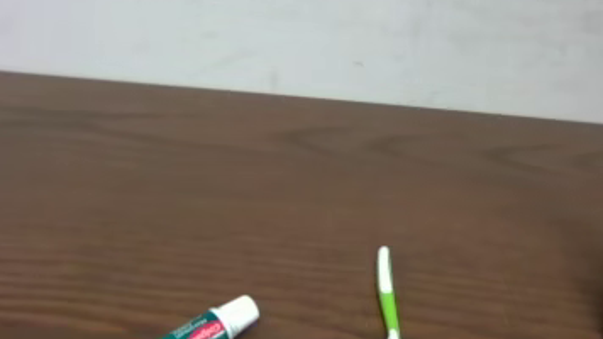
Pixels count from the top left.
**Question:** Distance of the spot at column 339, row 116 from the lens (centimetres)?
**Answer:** 58 cm

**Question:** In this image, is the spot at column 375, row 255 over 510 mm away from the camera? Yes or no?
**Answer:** No

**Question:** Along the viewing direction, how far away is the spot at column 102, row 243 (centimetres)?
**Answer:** 40 cm

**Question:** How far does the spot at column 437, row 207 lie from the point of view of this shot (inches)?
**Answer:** 17 in

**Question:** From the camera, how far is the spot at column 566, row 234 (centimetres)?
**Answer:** 41 cm

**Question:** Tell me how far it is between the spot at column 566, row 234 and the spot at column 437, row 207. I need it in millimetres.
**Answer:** 106 mm

